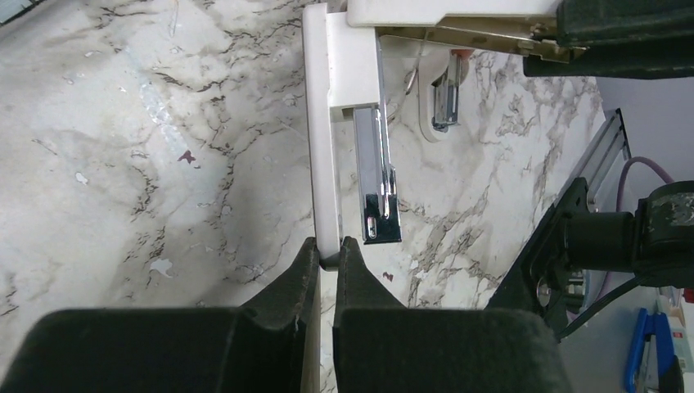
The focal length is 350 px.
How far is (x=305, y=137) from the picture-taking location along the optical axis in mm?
192

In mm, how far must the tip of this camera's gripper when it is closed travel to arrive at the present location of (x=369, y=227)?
22

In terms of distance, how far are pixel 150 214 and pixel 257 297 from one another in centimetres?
8.4

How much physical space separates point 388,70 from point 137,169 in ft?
0.542

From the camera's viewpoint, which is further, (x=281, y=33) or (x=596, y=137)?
(x=596, y=137)

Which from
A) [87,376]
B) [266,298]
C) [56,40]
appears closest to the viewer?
[87,376]

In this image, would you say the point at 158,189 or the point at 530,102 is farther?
the point at 530,102

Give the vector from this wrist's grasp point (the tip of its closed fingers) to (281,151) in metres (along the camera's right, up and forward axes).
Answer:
(-0.028, 0.044, 0.033)

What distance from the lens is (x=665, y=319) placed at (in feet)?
1.892

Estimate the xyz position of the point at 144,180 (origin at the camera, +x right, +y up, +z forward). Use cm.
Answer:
(-8.3, 0.8, 14.1)

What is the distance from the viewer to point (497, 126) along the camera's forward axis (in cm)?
32.8

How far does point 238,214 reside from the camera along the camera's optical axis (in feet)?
0.543

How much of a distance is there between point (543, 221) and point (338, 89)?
1.101ft

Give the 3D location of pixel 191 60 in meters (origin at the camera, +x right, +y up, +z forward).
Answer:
(-0.070, 0.062, 0.156)

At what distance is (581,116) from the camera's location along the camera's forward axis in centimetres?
48.2

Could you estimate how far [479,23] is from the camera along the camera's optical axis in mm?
136

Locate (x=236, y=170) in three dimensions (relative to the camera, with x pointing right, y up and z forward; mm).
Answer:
(-53, 14, 166)

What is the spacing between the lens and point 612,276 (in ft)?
1.621

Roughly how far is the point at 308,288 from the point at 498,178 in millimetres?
279

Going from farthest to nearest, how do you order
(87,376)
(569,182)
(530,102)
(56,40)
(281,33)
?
(569,182) > (530,102) > (281,33) > (56,40) > (87,376)

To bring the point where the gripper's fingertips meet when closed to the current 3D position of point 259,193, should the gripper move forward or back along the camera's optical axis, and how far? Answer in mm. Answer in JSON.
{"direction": "forward", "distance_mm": 24}

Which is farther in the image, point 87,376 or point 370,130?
point 370,130

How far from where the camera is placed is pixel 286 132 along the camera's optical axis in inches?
7.26

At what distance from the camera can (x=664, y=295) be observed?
0.673 m

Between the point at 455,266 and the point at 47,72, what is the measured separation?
0.259m

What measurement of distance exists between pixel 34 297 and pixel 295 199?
0.108 metres

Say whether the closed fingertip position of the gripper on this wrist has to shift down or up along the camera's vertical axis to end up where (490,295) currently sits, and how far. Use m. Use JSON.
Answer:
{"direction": "down", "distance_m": 0.063}
